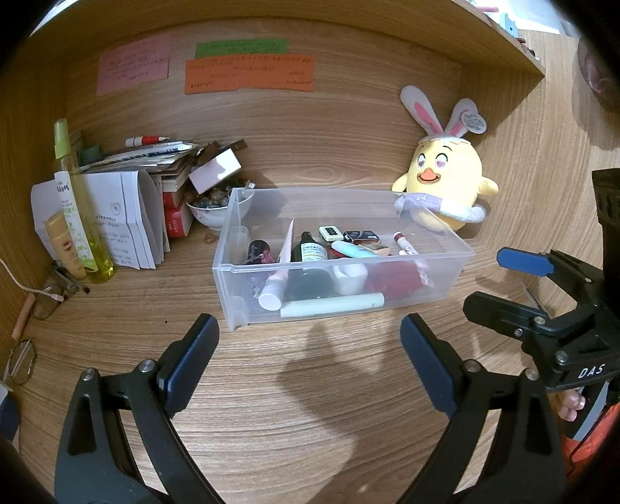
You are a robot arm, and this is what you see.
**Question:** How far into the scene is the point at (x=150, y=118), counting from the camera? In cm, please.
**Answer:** about 28.2 cm

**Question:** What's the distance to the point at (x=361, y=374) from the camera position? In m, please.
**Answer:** about 0.182 m

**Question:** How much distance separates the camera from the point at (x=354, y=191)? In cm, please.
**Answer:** about 32.3 cm

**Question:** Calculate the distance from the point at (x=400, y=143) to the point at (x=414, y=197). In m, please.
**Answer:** about 0.142 m

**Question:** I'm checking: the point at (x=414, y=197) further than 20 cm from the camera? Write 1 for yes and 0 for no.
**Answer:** 1

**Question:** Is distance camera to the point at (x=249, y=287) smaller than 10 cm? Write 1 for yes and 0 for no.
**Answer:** 0

